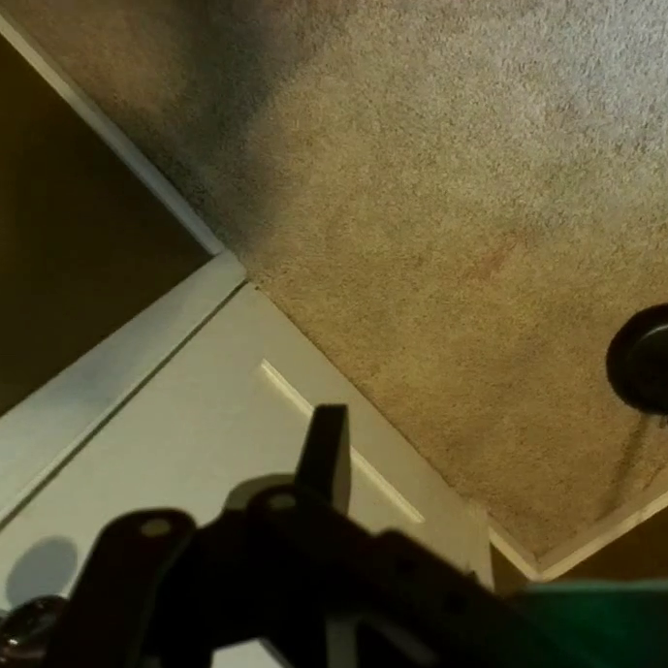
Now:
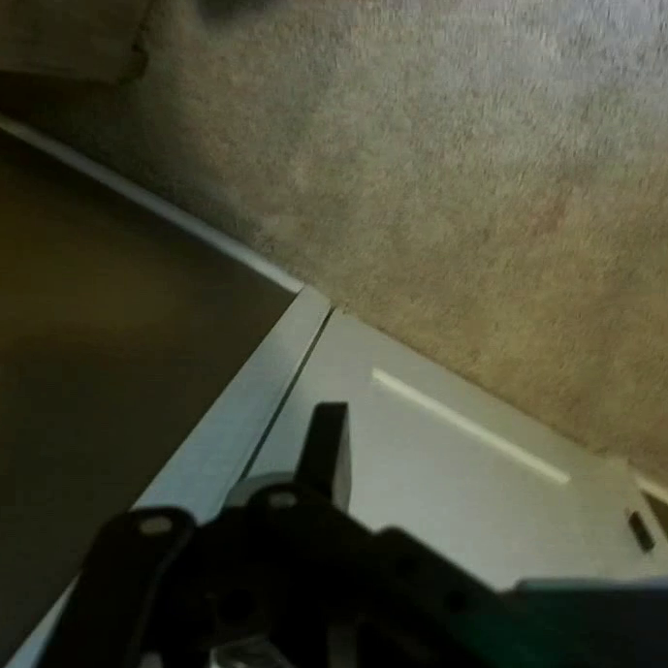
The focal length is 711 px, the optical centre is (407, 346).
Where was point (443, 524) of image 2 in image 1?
hidden
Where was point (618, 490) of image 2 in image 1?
[468, 538]
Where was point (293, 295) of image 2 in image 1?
[209, 255]
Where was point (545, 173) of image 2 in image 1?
[494, 222]
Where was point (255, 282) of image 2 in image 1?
[173, 229]
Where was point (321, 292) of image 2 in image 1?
[239, 261]
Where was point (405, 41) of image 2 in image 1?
[400, 45]
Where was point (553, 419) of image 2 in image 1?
[427, 453]
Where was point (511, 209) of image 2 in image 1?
[451, 245]
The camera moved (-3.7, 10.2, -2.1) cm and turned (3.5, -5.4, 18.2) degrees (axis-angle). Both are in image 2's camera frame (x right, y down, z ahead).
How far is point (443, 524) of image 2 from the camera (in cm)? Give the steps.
Match in image 1: hidden, so can't triangulate
Estimated depth ≈ 79.7 cm
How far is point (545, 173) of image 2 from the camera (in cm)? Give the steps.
Match in image 1: (494, 222)
Lens distortion: small
With the camera's turn undone = (494, 222) rotated by (-3.5, 5.4, -18.2) degrees = (524, 233)
Parallax in y = 233 - 173 = 60 px
Pixels from centre = 233 - 346 = -113 px
Depth = (focal length * move down - pixels from centre * move ahead) / parallax = (711 * 10.2 - (-113) * (-2.1)) / 60 = (7252.2 - 237.3) / 60 = 7014.9 / 60 = 116.9 cm
